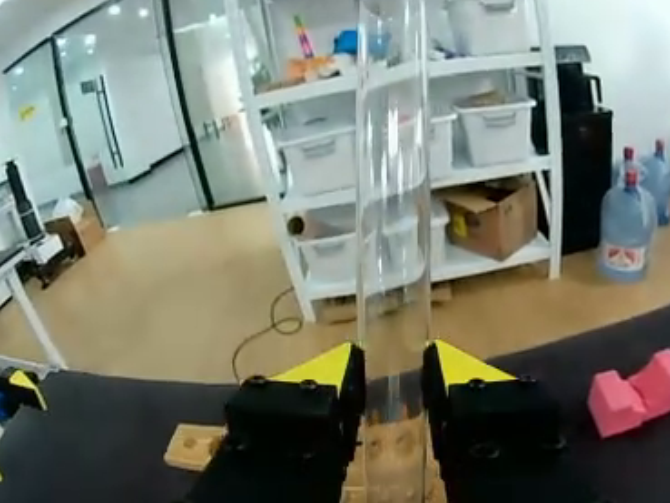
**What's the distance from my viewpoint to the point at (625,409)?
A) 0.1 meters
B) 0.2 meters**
B

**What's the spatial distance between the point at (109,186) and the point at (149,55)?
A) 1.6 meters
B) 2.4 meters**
A

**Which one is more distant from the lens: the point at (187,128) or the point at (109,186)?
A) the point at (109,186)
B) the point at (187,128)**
A

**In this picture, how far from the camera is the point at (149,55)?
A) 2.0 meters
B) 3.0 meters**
B

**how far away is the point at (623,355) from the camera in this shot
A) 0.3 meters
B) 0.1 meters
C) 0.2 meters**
A

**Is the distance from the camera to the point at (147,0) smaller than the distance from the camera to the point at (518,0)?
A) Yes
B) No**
B

